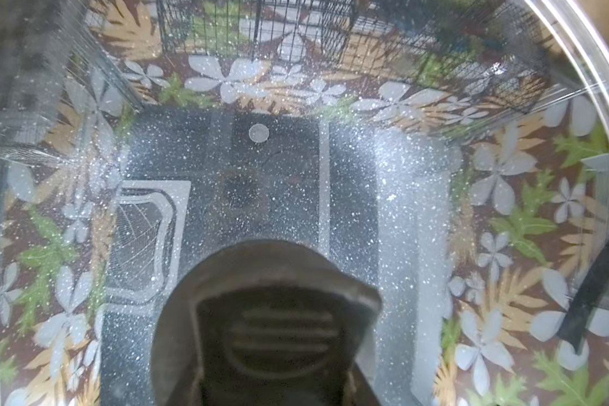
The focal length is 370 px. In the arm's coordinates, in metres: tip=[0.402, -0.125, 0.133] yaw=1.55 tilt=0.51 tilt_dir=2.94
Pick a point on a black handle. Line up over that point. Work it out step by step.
Black handle: at (267, 300)
Going straight down, the gripper lands at: (275, 377)
Offset right in the image ≈ -0.005 m
Offset up in the image ≈ 0.026 m
Image right, in the arm's axes = (cos(yaw), sin(yaw)) = (cos(1.55), sin(1.55)) = (0.021, 1.000)
Image up, in the arm's axes = (-sin(yaw), cos(yaw)) = (-1.000, 0.021)
Move = offset right × image right + offset up × image up = -0.005 × (0.021, 1.000) + 0.026 × (-1.000, 0.021) = (-0.026, -0.004) m
Target = tip + move = (0.402, -0.125) + (-0.026, -0.004) = (0.376, -0.129) m
Distance to move = √((-0.026)² + (-0.004)²) = 0.026 m
Lined up to begin with (within 0.02 m)? 0.026 ≥ 0.02, so no
